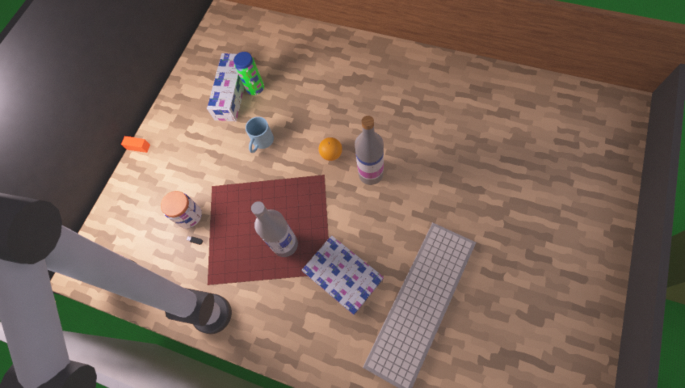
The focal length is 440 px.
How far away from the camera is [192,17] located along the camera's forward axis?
5.320ft

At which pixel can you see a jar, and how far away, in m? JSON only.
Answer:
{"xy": [181, 209], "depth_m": 1.237}

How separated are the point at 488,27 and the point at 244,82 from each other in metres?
0.778

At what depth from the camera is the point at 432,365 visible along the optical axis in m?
1.129

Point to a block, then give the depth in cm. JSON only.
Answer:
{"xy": [136, 144], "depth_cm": 141.3}

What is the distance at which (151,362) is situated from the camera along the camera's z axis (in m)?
1.460

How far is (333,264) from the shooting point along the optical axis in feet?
4.027

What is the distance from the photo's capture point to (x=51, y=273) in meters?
1.329

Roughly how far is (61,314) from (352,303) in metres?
1.657

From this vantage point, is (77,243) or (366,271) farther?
(366,271)

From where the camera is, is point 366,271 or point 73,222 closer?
point 366,271

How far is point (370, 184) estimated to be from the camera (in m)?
1.330

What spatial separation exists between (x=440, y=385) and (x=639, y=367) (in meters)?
0.445

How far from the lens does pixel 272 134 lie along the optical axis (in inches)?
55.50

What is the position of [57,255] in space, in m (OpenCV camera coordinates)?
(-0.385, 0.082, 0.601)

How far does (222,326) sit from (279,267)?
21.4cm

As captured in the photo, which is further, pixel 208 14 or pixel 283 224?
pixel 208 14

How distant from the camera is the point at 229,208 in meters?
1.340

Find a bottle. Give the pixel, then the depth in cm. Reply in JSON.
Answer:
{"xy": [274, 230], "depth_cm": 108.4}

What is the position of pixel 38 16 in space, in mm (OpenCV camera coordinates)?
(-729, -425, 1067)
